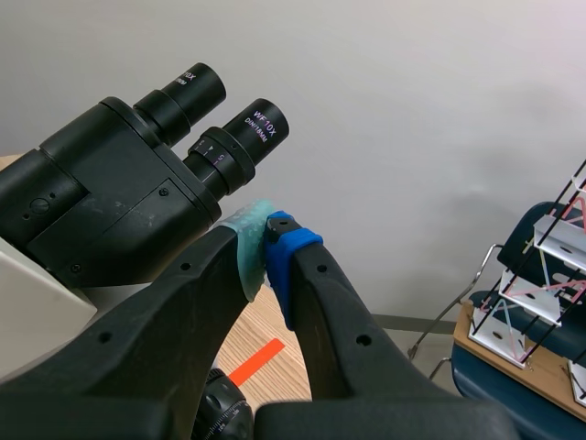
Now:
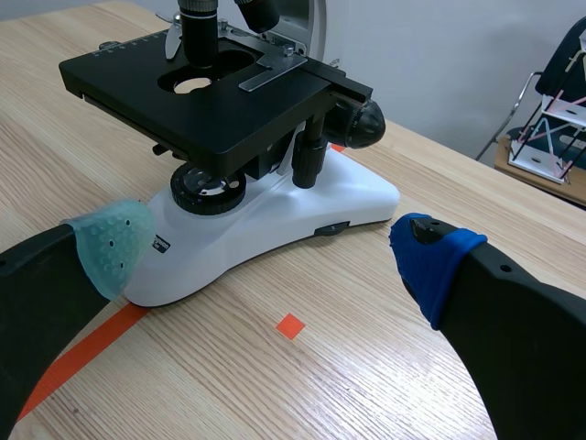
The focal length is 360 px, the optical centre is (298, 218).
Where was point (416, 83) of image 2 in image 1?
[384, 233]
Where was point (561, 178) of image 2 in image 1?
[522, 362]
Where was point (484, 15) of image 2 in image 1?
[449, 183]
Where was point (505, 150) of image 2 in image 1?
[467, 320]
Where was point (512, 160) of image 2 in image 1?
[472, 334]
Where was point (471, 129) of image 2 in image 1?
[438, 281]
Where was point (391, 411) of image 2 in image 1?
out of view
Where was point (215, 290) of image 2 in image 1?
out of view
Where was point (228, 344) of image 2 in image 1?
out of view
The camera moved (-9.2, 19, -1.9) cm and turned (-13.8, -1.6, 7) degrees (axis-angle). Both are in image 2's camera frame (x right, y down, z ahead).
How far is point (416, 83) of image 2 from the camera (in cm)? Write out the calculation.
In image 1: (384, 233)
Lens distortion: small
Without the rotation = (384, 233) rotated by (13.8, 1.6, -7) degrees = (393, 134)
Shift in y = 134 − 83 = 51 px
Pixels from centre = 134 − 218 = -84 px
Depth = (focal length × move down − pixels from centre × move ahead) ÷ shift = (360 × 19 − (-84) × (-1.9)) ÷ 51 = (6840 − 159.6) ÷ 51 = 6680.4 ÷ 51 = 131.0 cm
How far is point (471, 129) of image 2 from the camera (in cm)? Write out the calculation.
In image 1: (438, 281)
Lens distortion: small
Without the rotation = (438, 281) rotated by (13.8, 1.6, -7) degrees = (450, 176)
Shift in y = 176 − 129 = 47 px
Pixels from centre = 176 − 218 = -42 px
Depth = (focal length × move down − pixels from centre × move ahead) ÷ shift = (360 × 19 − (-42) × (-1.9)) ÷ 47 = (6840 − 79.8) ÷ 47 = 6760.2 ÷ 47 = 143.8 cm
